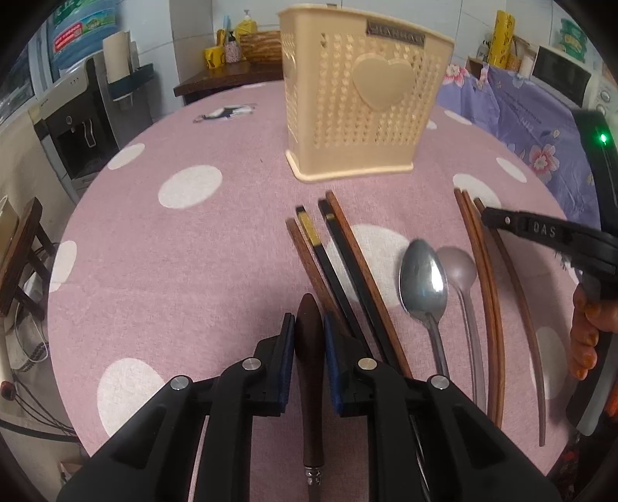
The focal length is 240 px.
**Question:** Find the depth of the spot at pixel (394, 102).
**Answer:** 0.155 meters

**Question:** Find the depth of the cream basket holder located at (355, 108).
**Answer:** 0.156 meters

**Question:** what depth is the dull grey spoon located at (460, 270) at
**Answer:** 0.156 meters

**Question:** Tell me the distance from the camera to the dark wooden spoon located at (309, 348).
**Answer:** 0.112 meters

